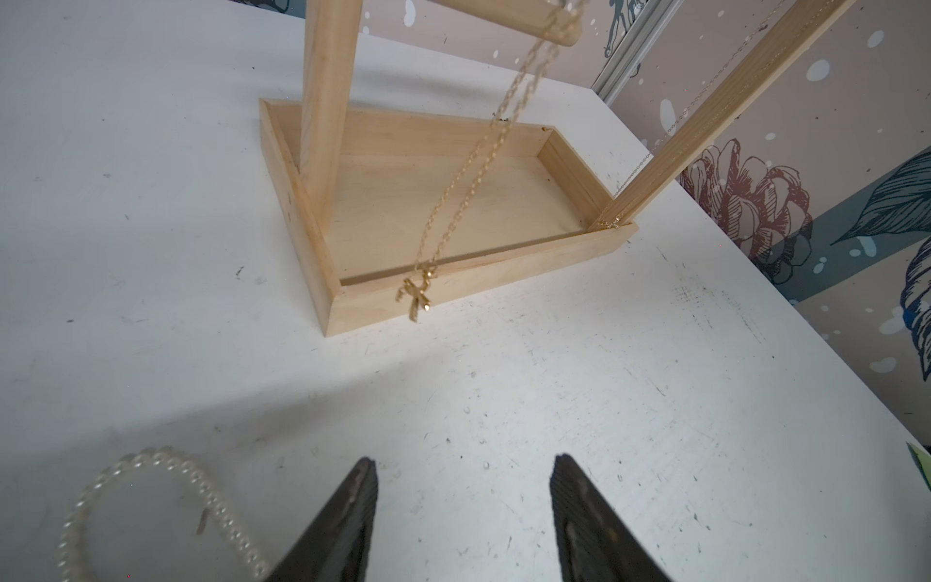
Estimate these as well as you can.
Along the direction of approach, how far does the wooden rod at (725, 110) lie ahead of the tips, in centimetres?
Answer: About 20.6 centimetres along the axis.
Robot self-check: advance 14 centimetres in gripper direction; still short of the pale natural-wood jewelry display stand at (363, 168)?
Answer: Yes
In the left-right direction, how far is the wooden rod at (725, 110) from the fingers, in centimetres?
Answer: About 19.3 centimetres to the right.
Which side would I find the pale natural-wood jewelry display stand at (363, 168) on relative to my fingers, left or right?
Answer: Going by the photo, left.
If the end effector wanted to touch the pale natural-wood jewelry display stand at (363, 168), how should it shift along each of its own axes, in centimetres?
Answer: You'd move 8.1 centimetres to the left, 4.7 centimetres up and 21.5 centimetres forward.
